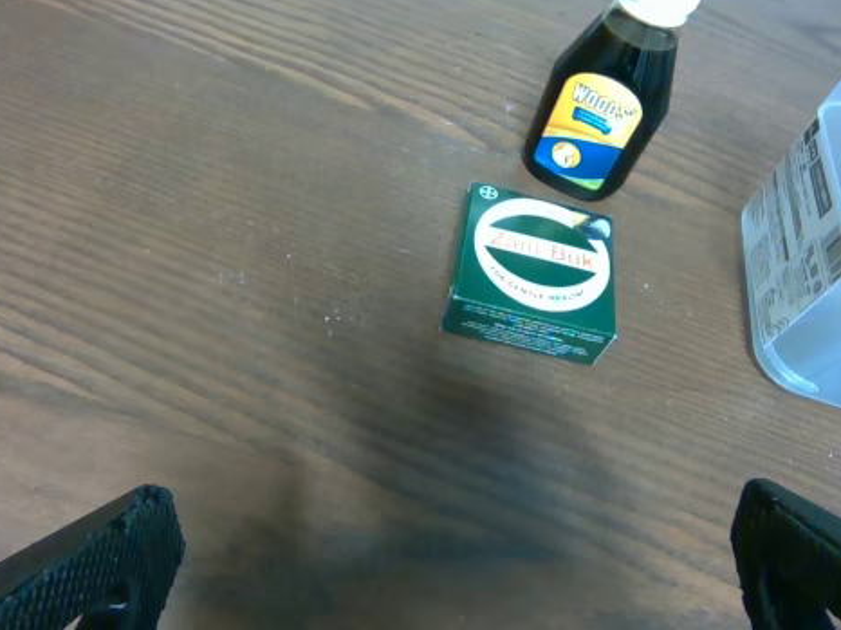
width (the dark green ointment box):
6 cm
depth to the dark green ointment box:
23 cm
